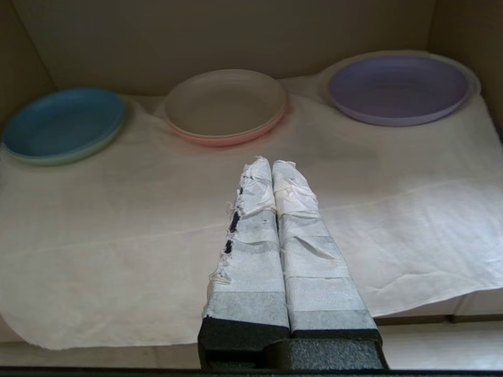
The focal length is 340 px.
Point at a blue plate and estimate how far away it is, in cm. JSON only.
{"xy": [66, 126], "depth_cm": 60.0}
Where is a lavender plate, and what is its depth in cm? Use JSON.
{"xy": [392, 90], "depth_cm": 54.6}
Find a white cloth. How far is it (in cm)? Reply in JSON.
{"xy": [112, 220], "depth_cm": 47.5}
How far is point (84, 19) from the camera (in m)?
0.66
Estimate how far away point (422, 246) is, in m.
0.46
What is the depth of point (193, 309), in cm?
45.7
